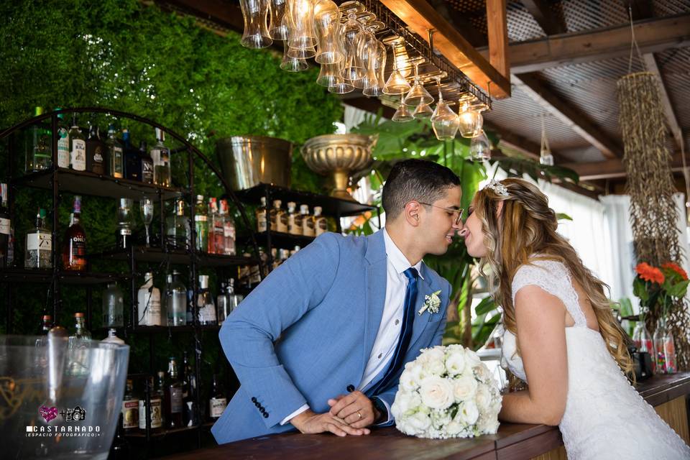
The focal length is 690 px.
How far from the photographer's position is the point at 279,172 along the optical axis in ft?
13.1

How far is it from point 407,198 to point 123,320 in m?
1.66

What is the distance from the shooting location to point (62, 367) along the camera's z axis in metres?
0.89

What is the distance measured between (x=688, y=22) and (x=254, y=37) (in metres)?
4.06

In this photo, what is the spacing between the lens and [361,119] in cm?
730

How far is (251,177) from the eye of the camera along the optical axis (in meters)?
3.89

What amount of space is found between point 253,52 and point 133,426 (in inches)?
97.5

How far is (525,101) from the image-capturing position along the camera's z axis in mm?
7352

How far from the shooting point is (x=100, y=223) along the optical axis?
132 inches

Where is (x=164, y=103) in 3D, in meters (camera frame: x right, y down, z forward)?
(-0.99, -0.69, 3.78)

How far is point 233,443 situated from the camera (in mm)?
1747

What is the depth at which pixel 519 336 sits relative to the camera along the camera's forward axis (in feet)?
6.04

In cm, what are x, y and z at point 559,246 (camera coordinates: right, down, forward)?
(64, 5, 207)

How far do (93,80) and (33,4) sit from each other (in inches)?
16.6

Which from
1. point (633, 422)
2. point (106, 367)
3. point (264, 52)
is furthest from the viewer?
point (264, 52)

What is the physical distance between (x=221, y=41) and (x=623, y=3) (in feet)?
9.75

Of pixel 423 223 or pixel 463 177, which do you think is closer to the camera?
pixel 423 223

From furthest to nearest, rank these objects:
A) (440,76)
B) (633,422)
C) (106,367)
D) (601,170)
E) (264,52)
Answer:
(601,170), (264,52), (440,76), (633,422), (106,367)

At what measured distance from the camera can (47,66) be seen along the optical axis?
3.23 meters

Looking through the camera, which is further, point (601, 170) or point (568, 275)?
point (601, 170)

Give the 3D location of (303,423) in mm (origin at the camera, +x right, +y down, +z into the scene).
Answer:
(-111, 522, 1867)

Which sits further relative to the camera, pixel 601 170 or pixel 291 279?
pixel 601 170

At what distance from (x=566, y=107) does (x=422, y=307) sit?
583 cm
